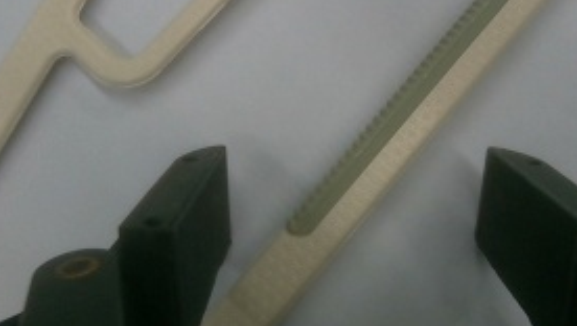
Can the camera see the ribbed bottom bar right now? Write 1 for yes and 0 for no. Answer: 1
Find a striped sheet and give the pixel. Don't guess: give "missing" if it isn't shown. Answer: missing
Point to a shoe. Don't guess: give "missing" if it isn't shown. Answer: missing
